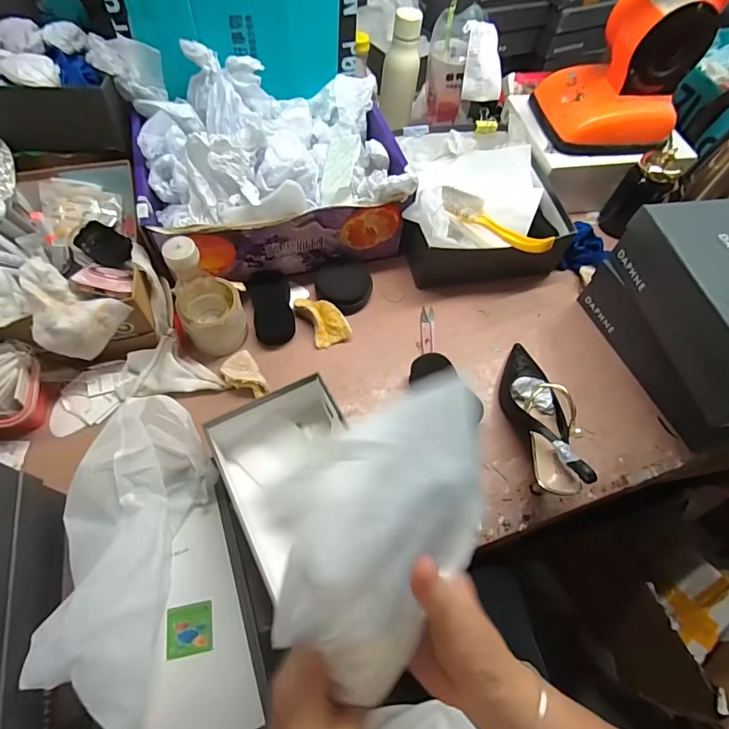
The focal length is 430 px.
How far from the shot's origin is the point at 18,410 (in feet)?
1.758

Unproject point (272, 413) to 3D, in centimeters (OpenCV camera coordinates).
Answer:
(-12.5, 6.7, 58.2)

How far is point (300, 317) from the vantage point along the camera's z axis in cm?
68.0

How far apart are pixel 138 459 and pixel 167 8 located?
0.628 metres

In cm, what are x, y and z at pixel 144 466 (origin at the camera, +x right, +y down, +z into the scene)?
(-26.3, 12.2, 50.5)

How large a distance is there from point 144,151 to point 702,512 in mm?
1311

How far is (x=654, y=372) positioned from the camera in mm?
624

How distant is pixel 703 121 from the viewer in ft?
2.670

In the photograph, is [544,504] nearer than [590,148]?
Yes

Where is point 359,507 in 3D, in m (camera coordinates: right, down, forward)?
(-0.003, 0.090, 0.268)

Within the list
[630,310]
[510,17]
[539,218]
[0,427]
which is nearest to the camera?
[0,427]

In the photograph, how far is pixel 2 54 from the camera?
2.137 ft

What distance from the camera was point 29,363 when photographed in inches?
22.01

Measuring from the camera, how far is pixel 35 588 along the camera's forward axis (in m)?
0.439

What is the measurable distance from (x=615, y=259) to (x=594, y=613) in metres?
0.808

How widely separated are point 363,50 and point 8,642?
3.167 feet

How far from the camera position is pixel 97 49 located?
0.636 meters

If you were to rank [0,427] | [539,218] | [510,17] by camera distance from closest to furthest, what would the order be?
[0,427] < [539,218] < [510,17]

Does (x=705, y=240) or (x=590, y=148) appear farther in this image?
(x=590, y=148)

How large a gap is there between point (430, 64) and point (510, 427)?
2.263 feet

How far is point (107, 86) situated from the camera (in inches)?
25.18

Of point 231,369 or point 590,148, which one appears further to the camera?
point 590,148

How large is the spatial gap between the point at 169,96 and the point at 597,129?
2.356ft
